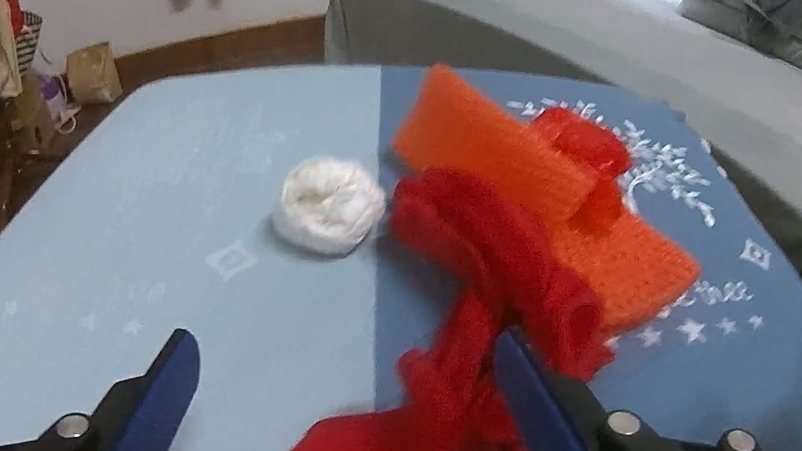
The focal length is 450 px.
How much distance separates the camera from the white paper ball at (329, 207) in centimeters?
22.5 centimeters
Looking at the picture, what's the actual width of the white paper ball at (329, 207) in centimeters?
5.3 centimeters
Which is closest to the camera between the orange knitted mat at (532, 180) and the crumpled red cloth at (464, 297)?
the crumpled red cloth
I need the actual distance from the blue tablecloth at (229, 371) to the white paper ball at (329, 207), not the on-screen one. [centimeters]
9.3 centimeters
